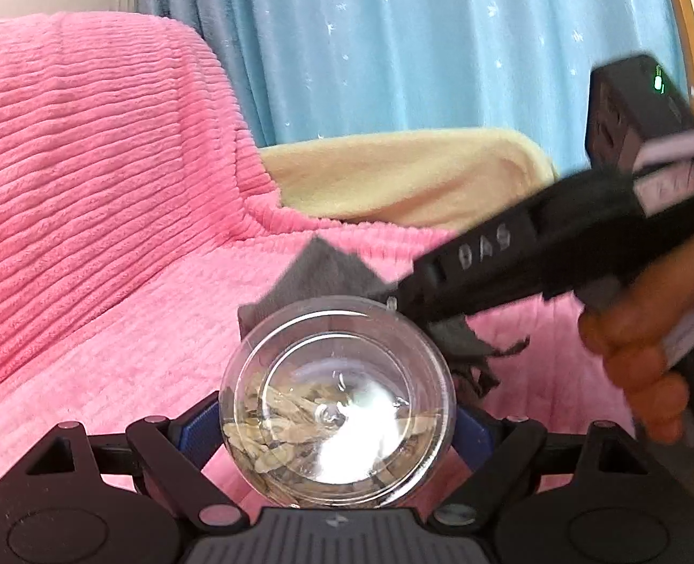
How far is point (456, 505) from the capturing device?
62mm

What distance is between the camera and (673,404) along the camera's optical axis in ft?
0.360

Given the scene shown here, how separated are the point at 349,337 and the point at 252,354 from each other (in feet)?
0.104

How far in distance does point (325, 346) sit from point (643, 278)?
0.114 meters

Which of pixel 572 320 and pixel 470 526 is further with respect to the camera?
pixel 572 320

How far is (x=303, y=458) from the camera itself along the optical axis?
0.112 metres

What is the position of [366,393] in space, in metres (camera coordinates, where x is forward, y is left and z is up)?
(0.120, -0.006, -0.034)

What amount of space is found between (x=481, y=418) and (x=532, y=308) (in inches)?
11.40

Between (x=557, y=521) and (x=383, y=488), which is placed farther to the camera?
(x=383, y=488)

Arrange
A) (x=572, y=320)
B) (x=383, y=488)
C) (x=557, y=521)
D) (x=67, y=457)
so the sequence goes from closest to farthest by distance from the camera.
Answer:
(x=557, y=521), (x=67, y=457), (x=383, y=488), (x=572, y=320)

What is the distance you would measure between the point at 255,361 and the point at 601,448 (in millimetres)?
101

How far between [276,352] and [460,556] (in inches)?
3.49

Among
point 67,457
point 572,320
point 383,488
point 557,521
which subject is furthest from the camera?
point 572,320

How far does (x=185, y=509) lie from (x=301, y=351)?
7.1 cm

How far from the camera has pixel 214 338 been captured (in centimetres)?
35.5

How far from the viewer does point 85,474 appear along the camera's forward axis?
62 mm

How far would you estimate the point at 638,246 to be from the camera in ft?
0.339

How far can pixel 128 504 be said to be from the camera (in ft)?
0.182

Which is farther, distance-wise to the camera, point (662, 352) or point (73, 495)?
point (662, 352)

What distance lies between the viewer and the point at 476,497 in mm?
64

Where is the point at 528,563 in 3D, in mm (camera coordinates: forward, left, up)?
(43, -27, -40)

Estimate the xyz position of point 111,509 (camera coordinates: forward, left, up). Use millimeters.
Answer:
(53, 41, -39)

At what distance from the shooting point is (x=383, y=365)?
0.124 meters
